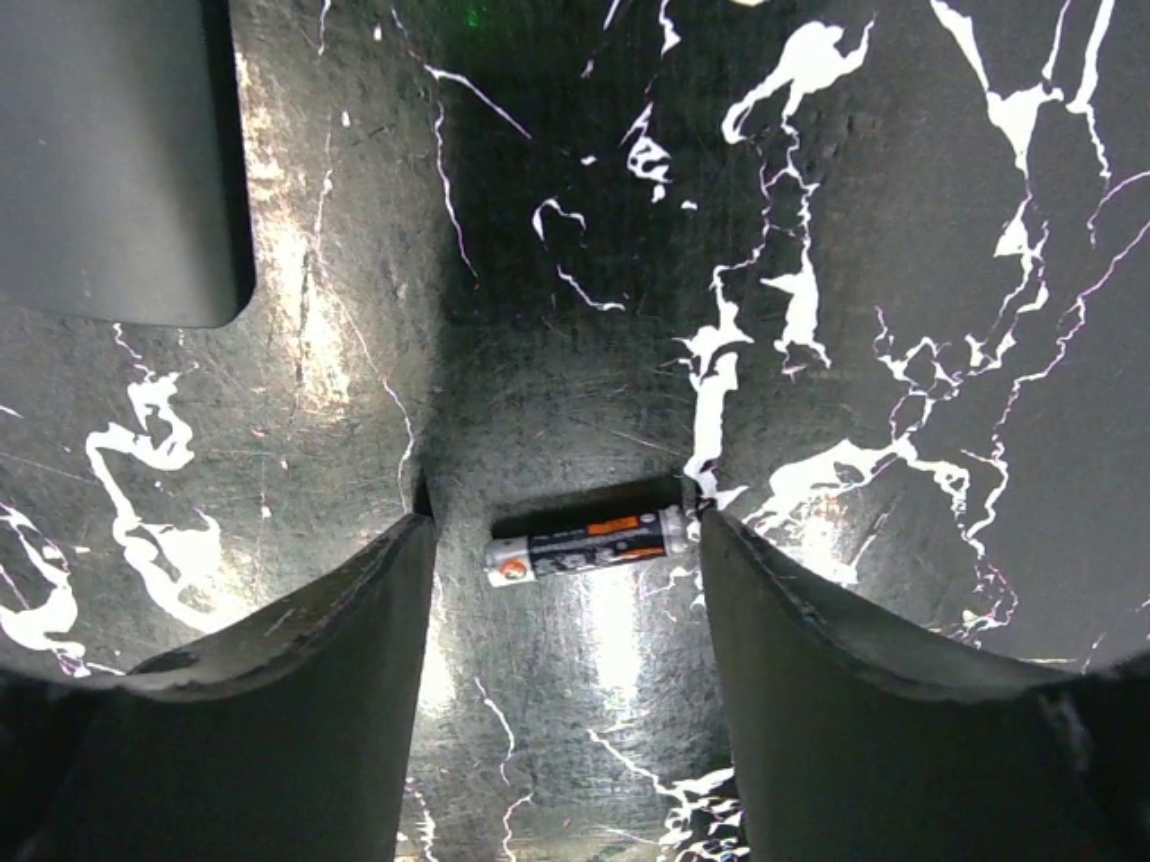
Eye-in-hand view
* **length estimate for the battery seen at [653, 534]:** 4.3 cm
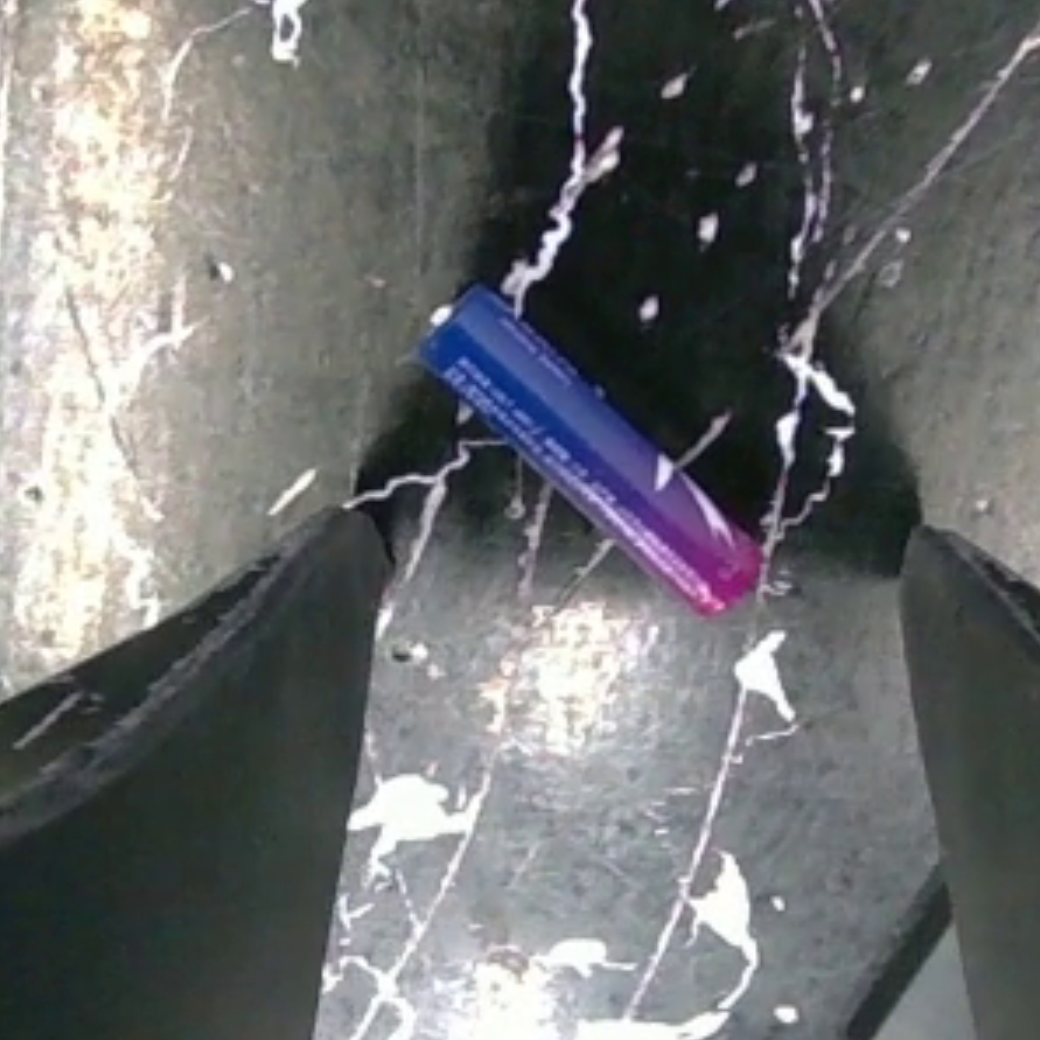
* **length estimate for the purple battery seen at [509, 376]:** 4.2 cm
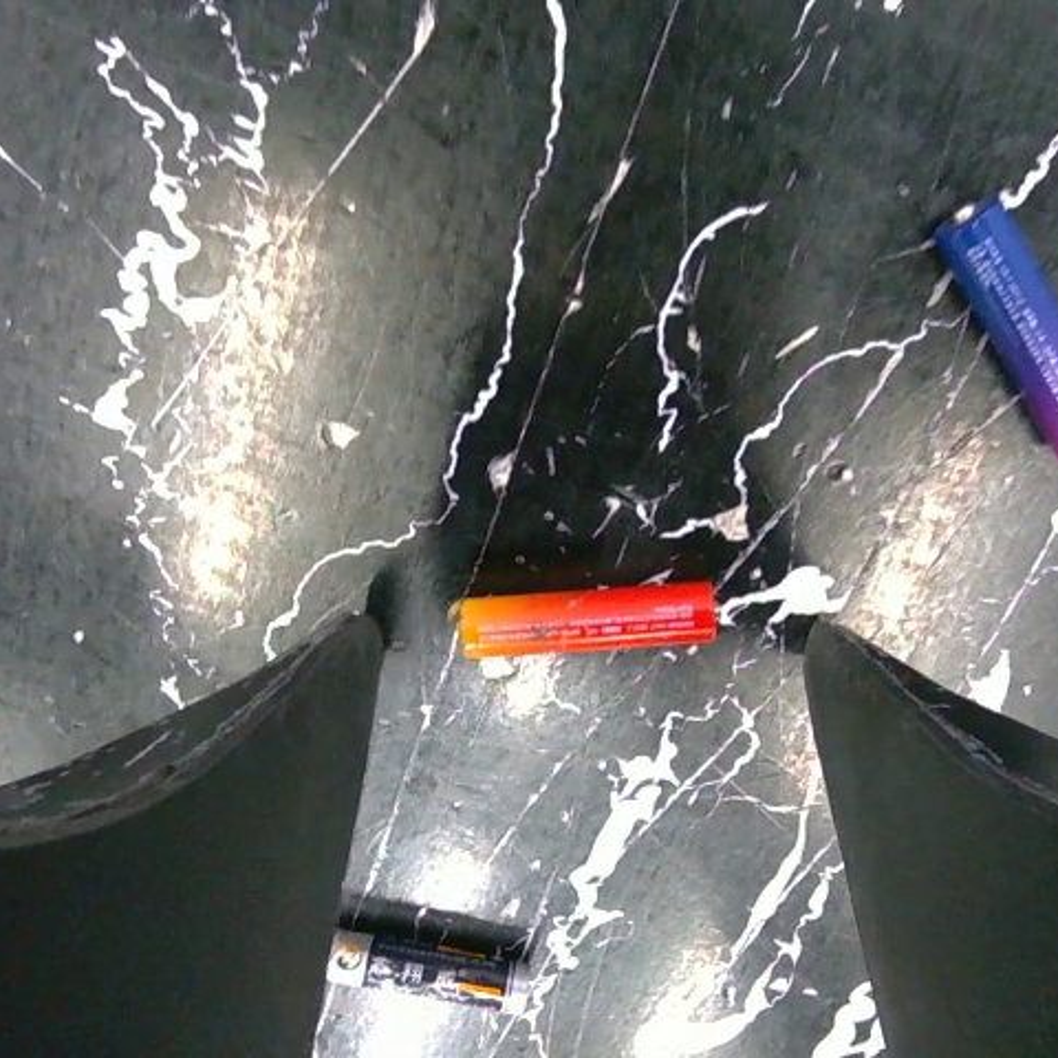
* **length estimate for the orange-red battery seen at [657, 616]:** 4.3 cm
